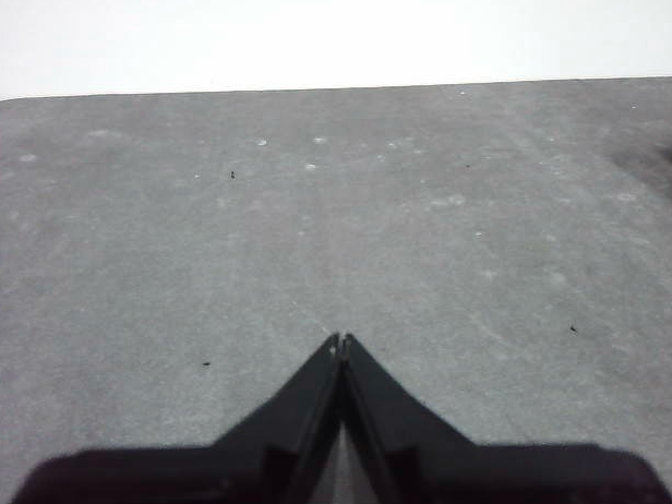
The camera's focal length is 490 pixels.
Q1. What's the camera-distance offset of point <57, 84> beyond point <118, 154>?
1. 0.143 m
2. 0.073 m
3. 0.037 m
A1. 1.

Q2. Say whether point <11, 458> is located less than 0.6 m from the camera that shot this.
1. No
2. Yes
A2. 2.

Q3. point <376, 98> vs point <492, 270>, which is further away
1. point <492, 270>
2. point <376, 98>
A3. 2.

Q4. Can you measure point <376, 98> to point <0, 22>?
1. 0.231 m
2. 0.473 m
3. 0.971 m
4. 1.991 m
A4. 2.

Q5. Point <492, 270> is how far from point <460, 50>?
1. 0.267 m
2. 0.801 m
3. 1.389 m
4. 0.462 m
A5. 4.

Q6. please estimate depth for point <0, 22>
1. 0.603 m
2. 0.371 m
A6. 1.

